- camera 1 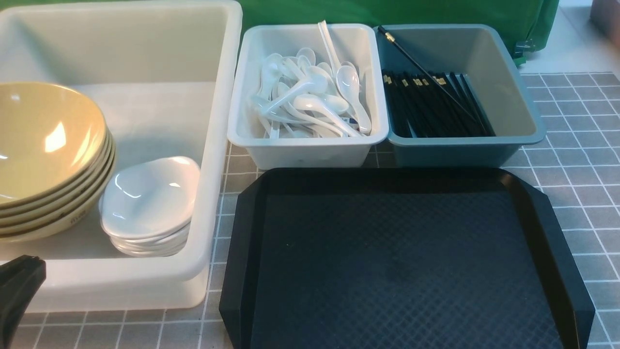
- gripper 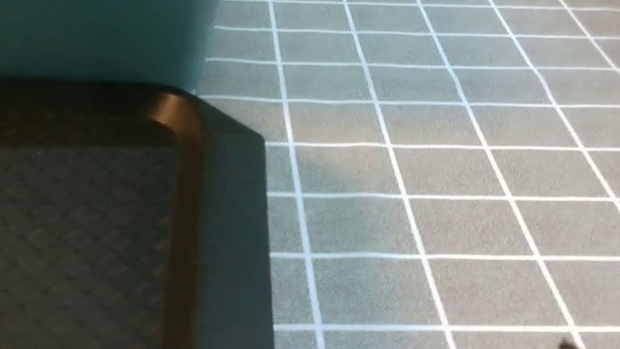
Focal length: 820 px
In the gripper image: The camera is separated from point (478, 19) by 21.1 in.
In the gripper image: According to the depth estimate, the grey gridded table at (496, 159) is 16.2 in from the camera.
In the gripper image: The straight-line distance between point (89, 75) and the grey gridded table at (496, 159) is 8.1 in.
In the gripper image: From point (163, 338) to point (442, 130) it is 7.9 in.
